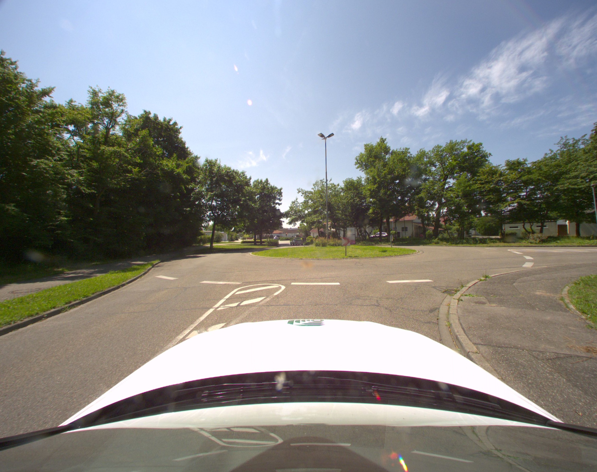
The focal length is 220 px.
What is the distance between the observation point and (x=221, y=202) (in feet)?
75.9

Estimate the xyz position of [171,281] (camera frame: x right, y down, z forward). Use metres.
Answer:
(-4.67, 1.65, 7.94)

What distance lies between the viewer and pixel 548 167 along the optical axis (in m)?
24.1

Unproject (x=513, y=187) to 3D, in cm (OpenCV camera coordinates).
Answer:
(2209, -490, 2341)

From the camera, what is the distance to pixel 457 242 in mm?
23955

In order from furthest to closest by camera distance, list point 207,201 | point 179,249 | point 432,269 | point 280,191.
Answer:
point 280,191
point 179,249
point 207,201
point 432,269

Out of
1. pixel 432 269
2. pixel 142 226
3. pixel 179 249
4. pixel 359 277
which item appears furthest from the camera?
pixel 179 249

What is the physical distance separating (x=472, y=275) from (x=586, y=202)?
25919 mm

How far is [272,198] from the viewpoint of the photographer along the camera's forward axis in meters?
42.4

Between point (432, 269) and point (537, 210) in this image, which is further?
point (537, 210)

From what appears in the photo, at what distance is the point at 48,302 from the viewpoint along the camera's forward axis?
5.30 m

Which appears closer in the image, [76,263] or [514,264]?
[514,264]

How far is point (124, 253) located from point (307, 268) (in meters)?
15.5

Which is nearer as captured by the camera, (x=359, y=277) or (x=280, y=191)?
(x=359, y=277)

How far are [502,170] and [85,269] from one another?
35510 mm

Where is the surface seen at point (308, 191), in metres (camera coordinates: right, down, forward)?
(1.23, -8.25, 43.37)

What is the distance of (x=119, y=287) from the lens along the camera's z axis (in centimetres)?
726

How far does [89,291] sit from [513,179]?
3248 centimetres

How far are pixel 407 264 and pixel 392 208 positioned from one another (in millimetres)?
23795

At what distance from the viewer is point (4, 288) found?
23.2 ft

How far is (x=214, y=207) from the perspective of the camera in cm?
2449

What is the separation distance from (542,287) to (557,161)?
28.9 metres

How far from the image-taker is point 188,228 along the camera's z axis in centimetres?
3050
